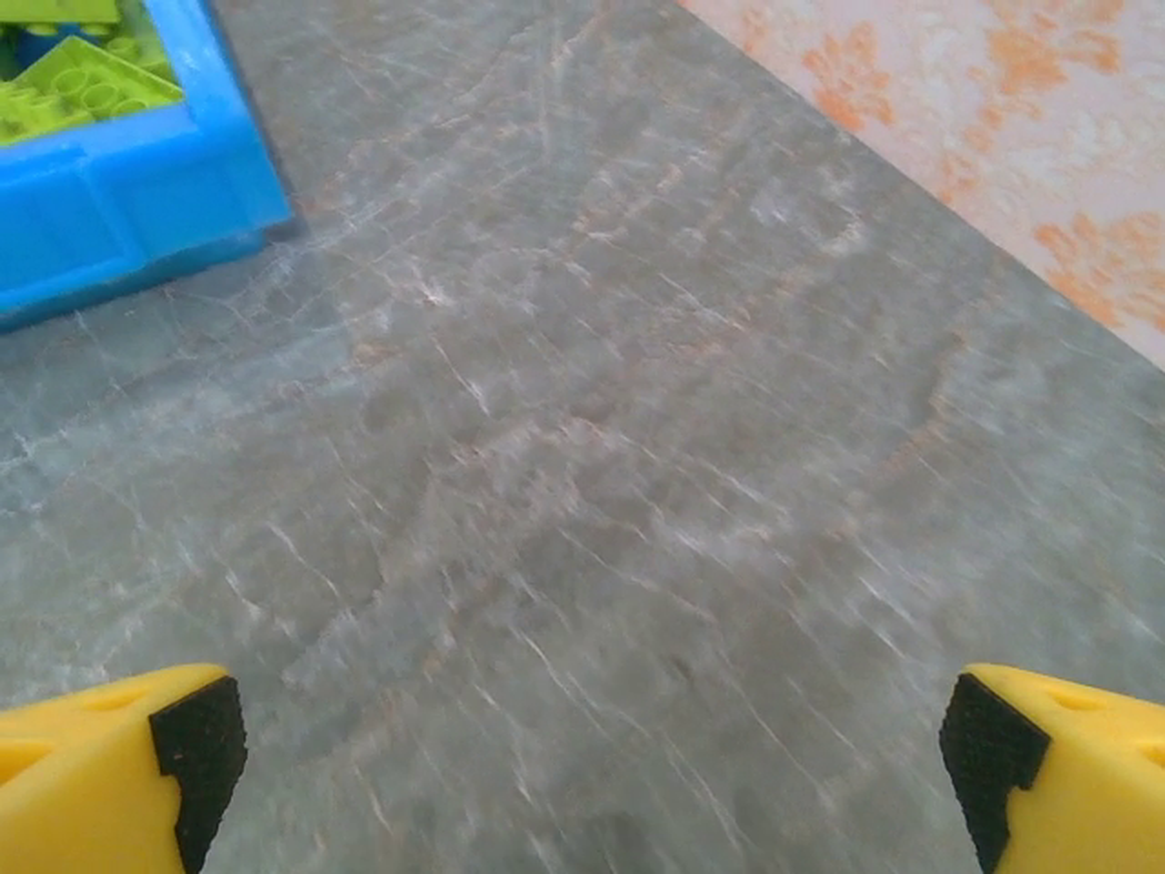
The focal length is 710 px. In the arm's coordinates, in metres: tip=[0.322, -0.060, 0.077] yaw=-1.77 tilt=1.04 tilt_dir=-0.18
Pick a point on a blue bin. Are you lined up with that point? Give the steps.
Blue bin: at (128, 204)
Going straight down, the gripper lands at: (599, 773)
Gap right in the image: about -0.121 m
Gap up in the image: about 0.128 m
Image right, in the arm's axes = (cos(yaw), sin(yaw)) = (cos(-1.77), sin(-1.77)) = (-0.198, -0.980)
Image up, in the arm's axes = (-sin(yaw), cos(yaw)) = (0.980, -0.198)
Move = gap right * image right + gap up * image up = -0.121 * (-0.198, -0.980) + 0.128 * (0.980, -0.198) = (0.149, 0.093) m
Goal = tip + move = (0.322, -0.060) + (0.149, 0.093) = (0.471, 0.033) m
Length of the move = sqrt(0.149^2 + 0.093^2) = 0.176 m
Lined up (within 0.02 m)? 0.176 >= 0.02, so no
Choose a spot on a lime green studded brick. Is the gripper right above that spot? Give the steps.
Lime green studded brick: at (99, 82)
Going straight down, the gripper lands at: (599, 773)
Gap right in the image: about -0.172 m
Gap up in the image: about 0.214 m
Image right, in the arm's axes = (cos(yaw), sin(yaw)) = (cos(-1.77), sin(-1.77)) = (-0.198, -0.980)
Image up, in the arm's axes = (-sin(yaw), cos(yaw)) = (0.980, -0.198)
Move = gap right * image right + gap up * image up = -0.172 * (-0.198, -0.980) + 0.214 * (0.980, -0.198) = (0.244, 0.126) m
Goal = tip + move = (0.322, -0.060) + (0.244, 0.126) = (0.566, 0.066) m
Length of the move = sqrt(0.244^2 + 0.126^2) = 0.275 m
Lined up (within 0.02 m)? 0.275 >= 0.02, so no
